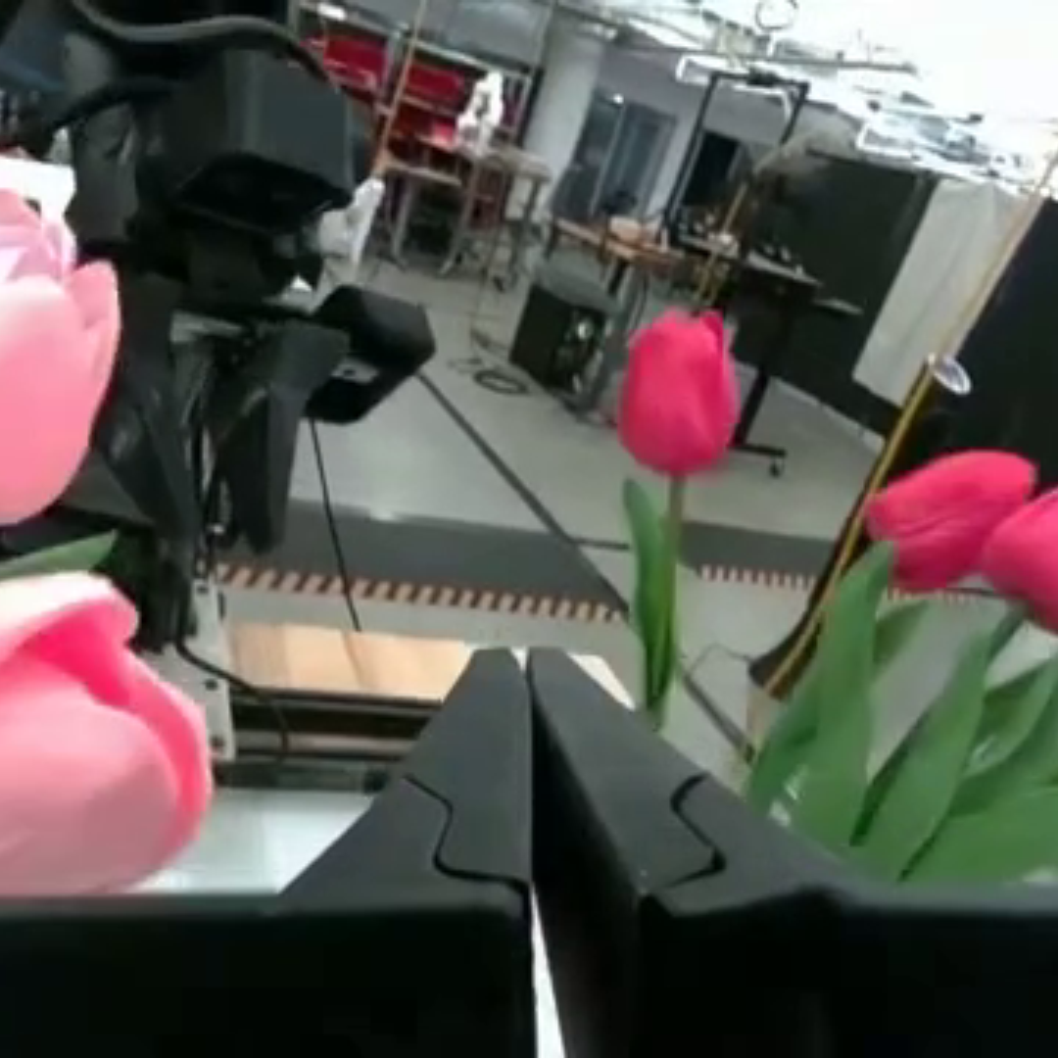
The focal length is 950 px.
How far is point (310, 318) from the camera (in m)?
0.34
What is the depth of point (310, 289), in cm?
34.1
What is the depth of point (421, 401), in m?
4.27
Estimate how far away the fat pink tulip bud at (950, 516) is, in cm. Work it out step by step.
Actual size ≈ 4.0 cm
Edge pixels: (897, 547), (1033, 470)
Size in the image = √((1033 - 897)² + (547 - 470)²) = 156 px
Distance from the camera = focal length × actual size / size in the image = 950 × 4.0 / 156 = 24.4 cm
